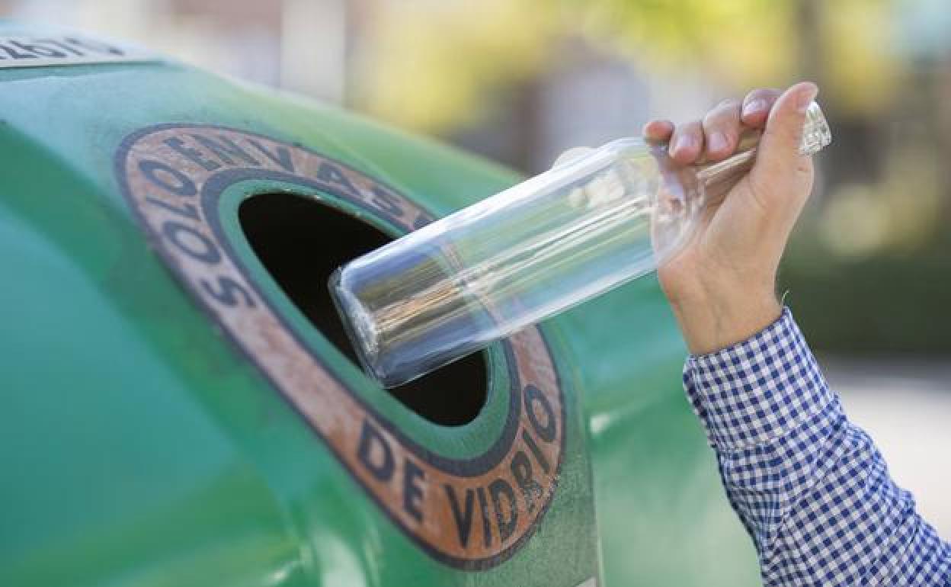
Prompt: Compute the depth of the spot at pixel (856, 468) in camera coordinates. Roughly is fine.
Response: 137 cm

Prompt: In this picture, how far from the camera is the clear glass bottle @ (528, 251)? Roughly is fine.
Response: 138 cm

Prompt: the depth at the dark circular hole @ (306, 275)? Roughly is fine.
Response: 151 cm

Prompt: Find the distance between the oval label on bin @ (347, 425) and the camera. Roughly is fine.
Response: 117 cm

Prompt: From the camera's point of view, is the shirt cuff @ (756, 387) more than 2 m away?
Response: no

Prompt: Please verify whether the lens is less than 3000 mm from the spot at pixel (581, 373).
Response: yes

